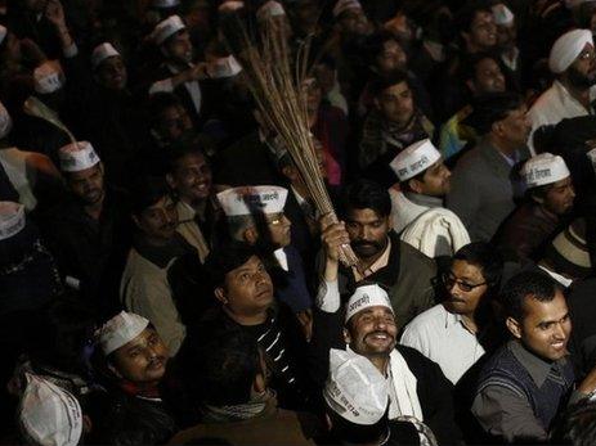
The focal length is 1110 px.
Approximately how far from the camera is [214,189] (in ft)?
20.7

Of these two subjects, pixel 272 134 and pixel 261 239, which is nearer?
pixel 261 239

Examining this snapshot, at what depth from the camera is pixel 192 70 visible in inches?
333

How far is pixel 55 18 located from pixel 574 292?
560cm

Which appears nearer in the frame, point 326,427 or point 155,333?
point 326,427

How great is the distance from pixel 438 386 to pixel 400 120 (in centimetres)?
303

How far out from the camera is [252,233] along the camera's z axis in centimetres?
544

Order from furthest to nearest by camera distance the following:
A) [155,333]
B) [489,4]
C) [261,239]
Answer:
[489,4] → [261,239] → [155,333]

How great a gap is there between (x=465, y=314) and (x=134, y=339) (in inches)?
54.0

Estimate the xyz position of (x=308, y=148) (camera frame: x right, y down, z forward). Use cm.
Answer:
(5, -33, 492)

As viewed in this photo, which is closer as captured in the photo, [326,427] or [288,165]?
[326,427]

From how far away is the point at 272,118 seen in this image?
16.3ft

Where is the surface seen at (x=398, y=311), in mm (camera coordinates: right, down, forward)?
(454, 402, 5014)

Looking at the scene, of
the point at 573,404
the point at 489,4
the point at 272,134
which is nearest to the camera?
the point at 573,404

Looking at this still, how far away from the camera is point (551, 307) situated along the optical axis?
3931 millimetres

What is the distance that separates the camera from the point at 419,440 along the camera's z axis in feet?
11.5

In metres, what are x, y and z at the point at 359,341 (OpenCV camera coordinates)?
(0.23, 0.45, 4.17)

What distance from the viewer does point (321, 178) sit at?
491 cm

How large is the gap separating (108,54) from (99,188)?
2.48m

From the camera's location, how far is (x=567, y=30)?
8.42m

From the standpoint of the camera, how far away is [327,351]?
168 inches

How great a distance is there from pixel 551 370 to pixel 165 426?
145 centimetres

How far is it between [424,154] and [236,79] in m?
2.66
